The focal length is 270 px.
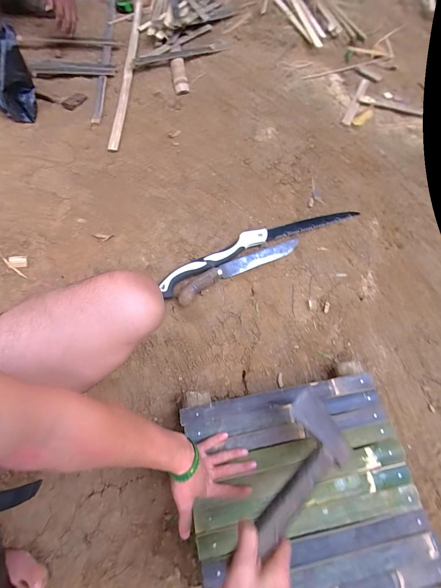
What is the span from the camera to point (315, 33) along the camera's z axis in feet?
3.663

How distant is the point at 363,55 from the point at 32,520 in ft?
5.714

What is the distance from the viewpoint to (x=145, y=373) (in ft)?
2.068

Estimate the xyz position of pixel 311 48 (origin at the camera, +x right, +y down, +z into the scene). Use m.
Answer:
(0.369, -0.996, 1.098)

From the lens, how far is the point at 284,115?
92.2 centimetres

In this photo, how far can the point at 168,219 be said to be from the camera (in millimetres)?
754

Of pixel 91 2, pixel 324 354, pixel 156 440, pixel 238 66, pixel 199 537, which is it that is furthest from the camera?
pixel 91 2

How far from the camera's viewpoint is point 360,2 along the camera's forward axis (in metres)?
1.238

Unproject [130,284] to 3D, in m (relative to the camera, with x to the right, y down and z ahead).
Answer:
(-0.113, -0.012, 0.342)

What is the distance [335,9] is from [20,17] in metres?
1.320

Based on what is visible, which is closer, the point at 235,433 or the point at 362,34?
the point at 235,433

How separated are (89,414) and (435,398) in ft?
2.444

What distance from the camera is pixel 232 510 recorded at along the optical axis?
1.566 feet

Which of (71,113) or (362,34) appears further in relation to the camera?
(362,34)

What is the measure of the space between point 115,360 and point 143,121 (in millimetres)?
891

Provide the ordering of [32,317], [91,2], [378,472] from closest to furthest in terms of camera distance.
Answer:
[32,317] < [378,472] < [91,2]

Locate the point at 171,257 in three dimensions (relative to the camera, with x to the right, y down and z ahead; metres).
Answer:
(-0.129, -0.097, 0.708)

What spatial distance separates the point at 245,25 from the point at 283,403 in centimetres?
145.4

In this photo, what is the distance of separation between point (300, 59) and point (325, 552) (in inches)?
59.01

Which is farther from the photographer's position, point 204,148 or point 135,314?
point 204,148

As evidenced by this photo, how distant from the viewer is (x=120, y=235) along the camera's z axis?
75.7 centimetres

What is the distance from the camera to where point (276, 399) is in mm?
555

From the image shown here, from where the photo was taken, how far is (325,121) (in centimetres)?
91.8
